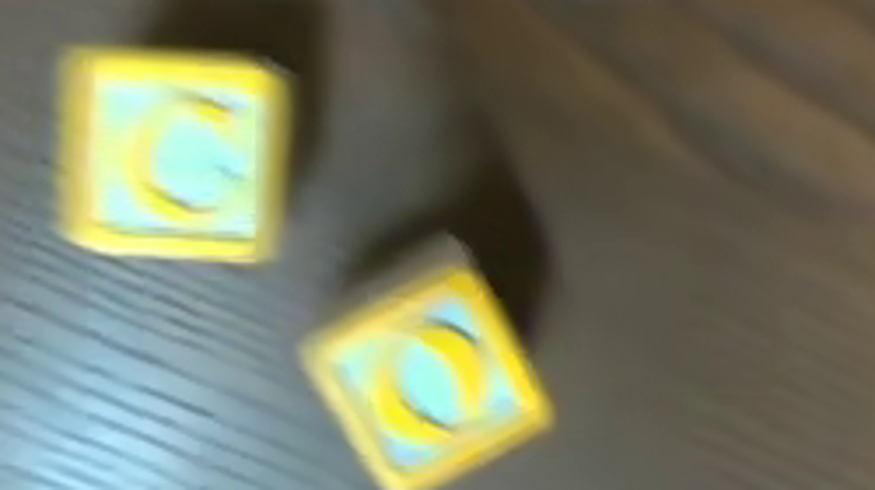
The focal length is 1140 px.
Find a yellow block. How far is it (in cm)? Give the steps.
Location: (173, 117)
Opposite edges: (65, 152), (289, 158)
Size in the image = sqrt((289 - 65)^2 + (158 - 152)^2) = 224 px
Real size ≈ 3.3 cm
Distance from the camera = focal length * real size / size in the image = 1140 * 3.3 / 224 = 16.8 cm
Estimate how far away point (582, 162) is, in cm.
20.8
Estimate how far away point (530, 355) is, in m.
0.213
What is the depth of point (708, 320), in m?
0.215
